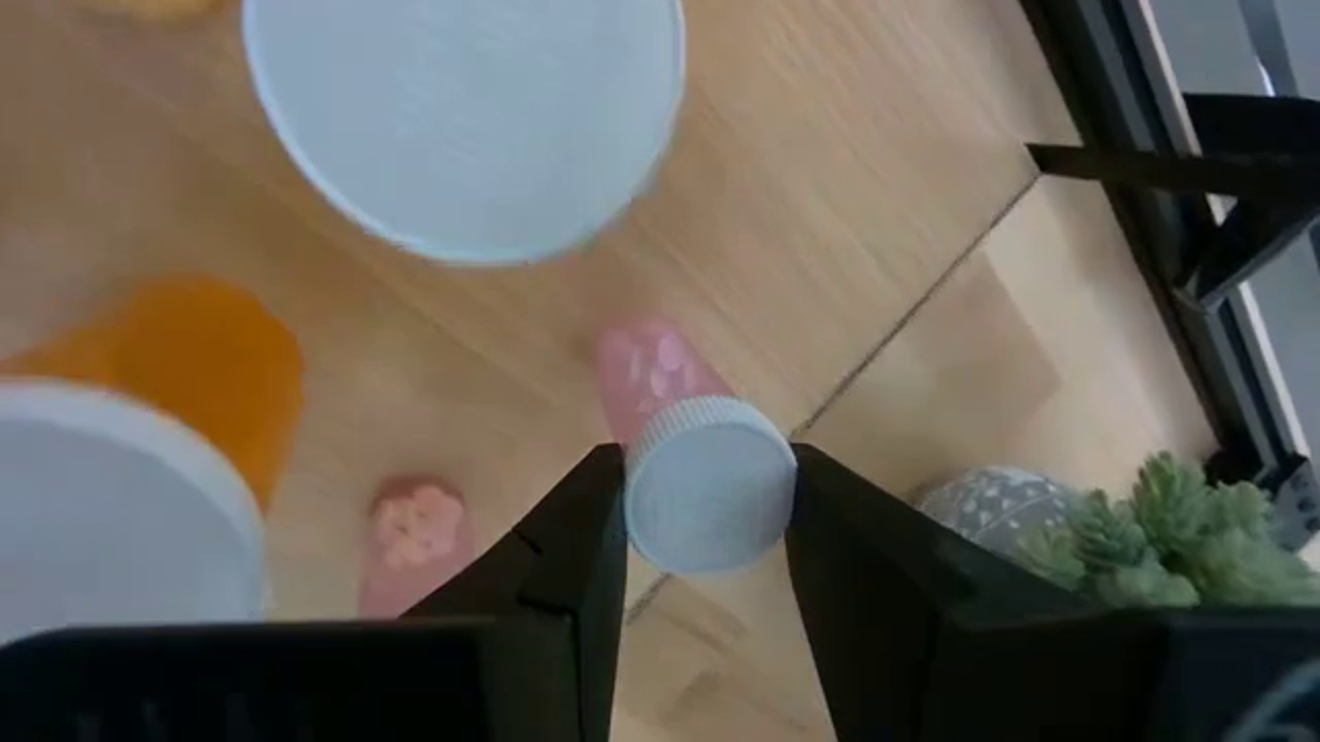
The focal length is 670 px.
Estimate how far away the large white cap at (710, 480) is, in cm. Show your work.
True size ≈ 2.5 cm
Opposite edges: (710, 396), (710, 571)
Apparent size = 571 - 396 = 175 px
Distance = focal length × true size / apparent size = 670 × 2.5 / 175 = 9.6 cm
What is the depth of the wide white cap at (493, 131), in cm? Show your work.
True size ≈ 4.1 cm
Opposite edges: (277, 131), (669, 131)
Apparent size = 669 - 277 = 392 px
Distance = focal length × true size / apparent size = 670 × 4.1 / 392 = 7.0 cm
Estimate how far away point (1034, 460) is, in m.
0.286
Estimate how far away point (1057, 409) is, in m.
0.280
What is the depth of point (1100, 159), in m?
0.161
